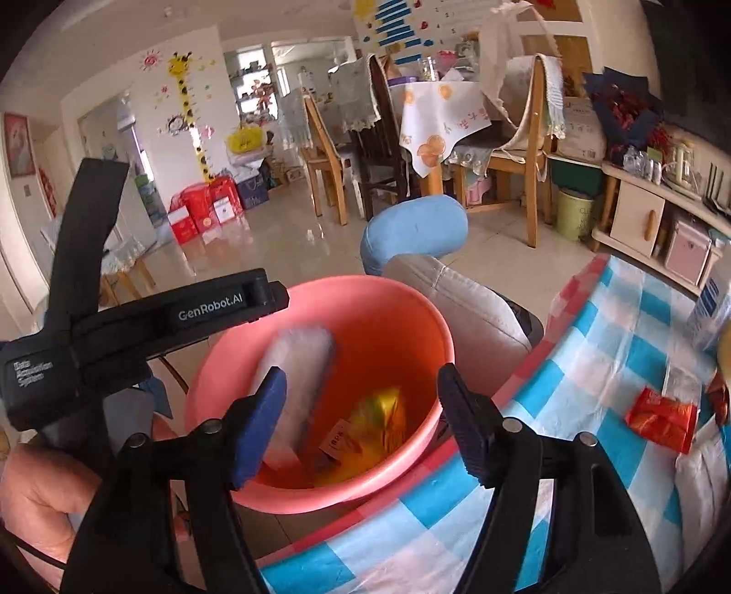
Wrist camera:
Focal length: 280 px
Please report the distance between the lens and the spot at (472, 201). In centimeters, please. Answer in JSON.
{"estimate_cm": 153.9}
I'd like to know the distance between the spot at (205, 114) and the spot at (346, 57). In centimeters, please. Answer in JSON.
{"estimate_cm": 273.3}
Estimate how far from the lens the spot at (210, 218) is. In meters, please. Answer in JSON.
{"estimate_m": 2.442}
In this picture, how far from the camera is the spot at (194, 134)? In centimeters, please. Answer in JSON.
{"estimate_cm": 220.8}
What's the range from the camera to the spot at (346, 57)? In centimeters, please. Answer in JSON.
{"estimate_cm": 336.5}
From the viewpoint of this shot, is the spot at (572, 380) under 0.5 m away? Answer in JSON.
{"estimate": true}
